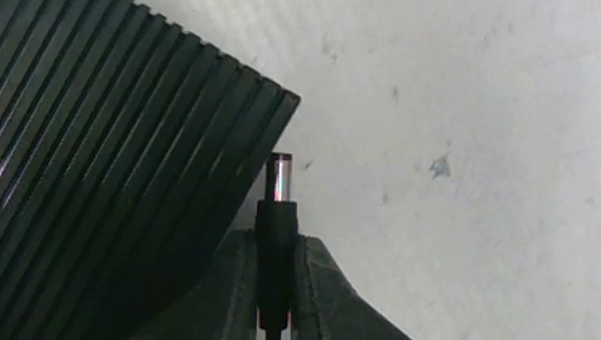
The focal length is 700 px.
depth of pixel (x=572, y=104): 16.3 cm
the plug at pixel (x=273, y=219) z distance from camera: 12.9 cm
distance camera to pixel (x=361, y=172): 15.5 cm
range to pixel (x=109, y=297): 12.1 cm
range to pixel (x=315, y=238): 14.4 cm
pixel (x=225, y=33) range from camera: 14.2 cm
